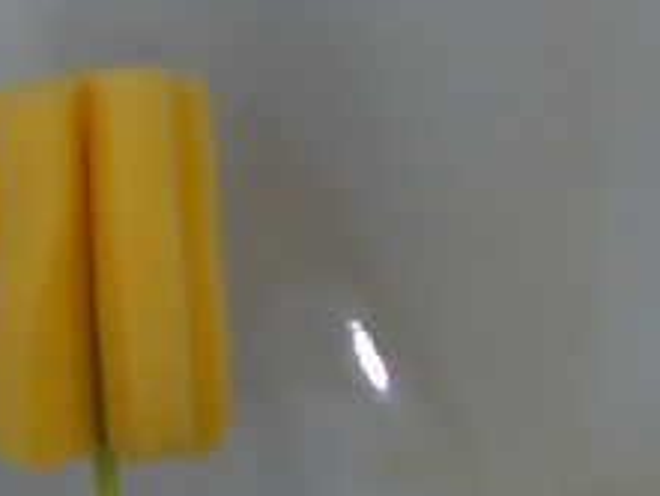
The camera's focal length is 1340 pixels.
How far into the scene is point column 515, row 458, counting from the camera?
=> 0.319 m
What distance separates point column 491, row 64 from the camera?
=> 0.310 m
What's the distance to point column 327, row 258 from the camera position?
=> 0.305 m
